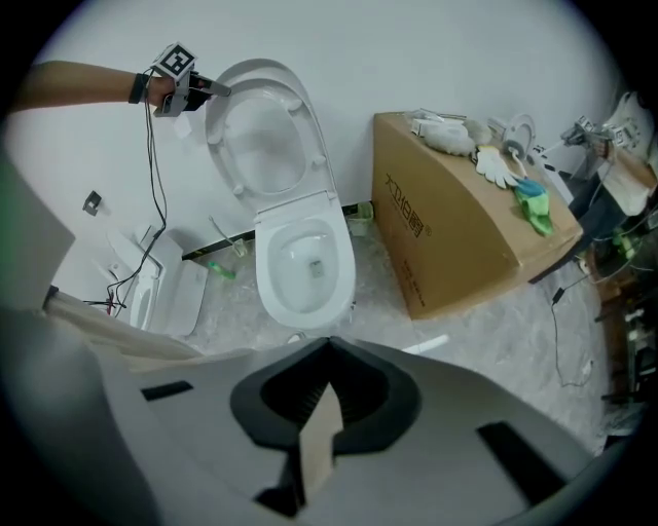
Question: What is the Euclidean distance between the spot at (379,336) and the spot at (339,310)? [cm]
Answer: It's about 45.5 centimetres.

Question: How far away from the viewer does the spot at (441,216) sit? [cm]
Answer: About 35.4 centimetres from the camera.

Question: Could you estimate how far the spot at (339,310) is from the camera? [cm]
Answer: It's 40.8 centimetres away.

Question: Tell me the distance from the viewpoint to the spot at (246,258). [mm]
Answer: Depth: 1085 millimetres.

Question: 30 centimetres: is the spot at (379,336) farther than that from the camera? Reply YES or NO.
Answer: YES

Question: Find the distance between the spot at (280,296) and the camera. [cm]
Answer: Somewhere near 49.7 centimetres.

